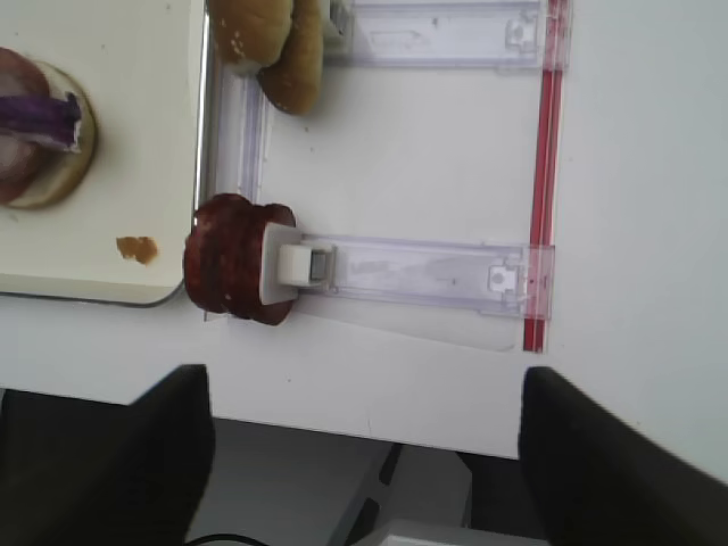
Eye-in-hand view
Query: How far do I need to slide sideways to line up with the pale bottom bun @ (61, 173) (metres)? Roughly is fine.
Result: left 0.18 m
Query: From the tips of the fingers, how far forward along the approach axis is the pale bottom bun @ (61, 173) (metres)? Roughly is fine.
Result: 0.22 m
